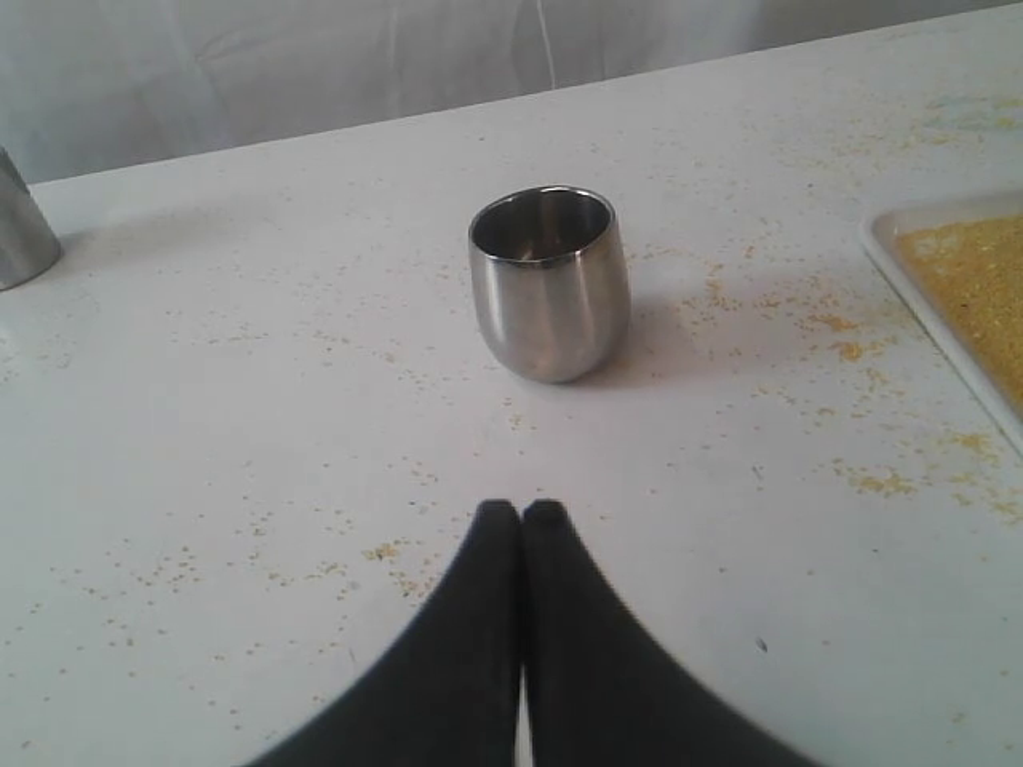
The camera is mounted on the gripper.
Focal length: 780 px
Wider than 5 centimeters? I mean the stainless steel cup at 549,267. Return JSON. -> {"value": true}
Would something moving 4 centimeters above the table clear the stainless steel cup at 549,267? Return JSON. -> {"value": false}
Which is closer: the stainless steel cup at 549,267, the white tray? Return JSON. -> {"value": "stainless steel cup"}
